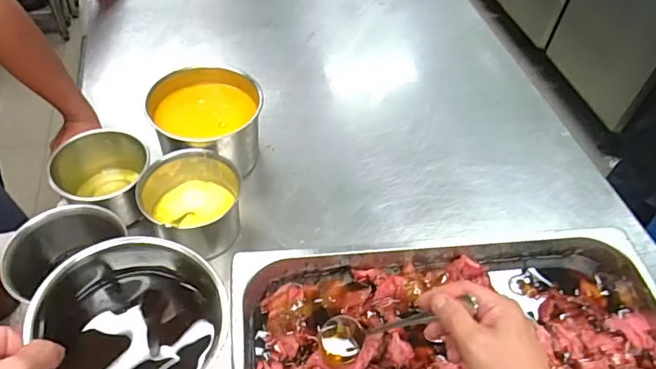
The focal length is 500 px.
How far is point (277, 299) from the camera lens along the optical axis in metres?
0.621

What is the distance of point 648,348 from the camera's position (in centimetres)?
60.8

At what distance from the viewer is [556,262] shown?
70.5cm

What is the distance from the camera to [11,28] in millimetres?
724

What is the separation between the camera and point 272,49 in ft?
3.651

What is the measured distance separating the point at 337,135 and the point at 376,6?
490 millimetres

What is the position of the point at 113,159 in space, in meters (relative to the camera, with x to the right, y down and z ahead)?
(-0.328, -0.039, 0.757)

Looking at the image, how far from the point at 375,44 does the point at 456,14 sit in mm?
252

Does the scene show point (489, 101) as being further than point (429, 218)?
Yes

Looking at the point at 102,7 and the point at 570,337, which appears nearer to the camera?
the point at 570,337

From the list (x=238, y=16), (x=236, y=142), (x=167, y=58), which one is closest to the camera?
(x=236, y=142)

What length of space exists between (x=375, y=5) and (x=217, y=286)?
1.005 m

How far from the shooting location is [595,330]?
61.6 centimetres

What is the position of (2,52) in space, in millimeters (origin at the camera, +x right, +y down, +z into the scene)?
(-477, -194, 726)

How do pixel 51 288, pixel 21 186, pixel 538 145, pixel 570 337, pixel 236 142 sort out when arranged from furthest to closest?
pixel 21 186
pixel 538 145
pixel 236 142
pixel 570 337
pixel 51 288

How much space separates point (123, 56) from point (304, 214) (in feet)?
1.776

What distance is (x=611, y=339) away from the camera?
0.605 meters

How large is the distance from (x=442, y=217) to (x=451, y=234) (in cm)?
3.4

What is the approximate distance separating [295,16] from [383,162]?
20.09 inches

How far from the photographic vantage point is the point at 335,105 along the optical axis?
40.01 inches

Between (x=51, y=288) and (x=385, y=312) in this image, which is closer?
(x=51, y=288)

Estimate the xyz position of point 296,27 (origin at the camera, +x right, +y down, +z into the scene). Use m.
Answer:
(-0.076, -0.374, 1.182)

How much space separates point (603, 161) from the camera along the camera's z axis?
2236mm
